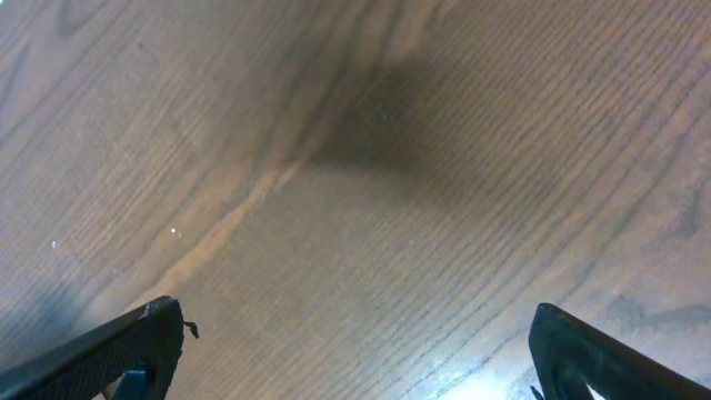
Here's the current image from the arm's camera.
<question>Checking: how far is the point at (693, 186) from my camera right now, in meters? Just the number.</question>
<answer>0.183</answer>
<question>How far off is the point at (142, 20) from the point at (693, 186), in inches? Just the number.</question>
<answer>15.4</answer>
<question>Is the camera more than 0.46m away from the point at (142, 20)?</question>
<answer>no</answer>
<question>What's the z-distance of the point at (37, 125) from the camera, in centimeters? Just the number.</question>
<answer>32.0</answer>
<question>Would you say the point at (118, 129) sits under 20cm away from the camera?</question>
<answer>no</answer>
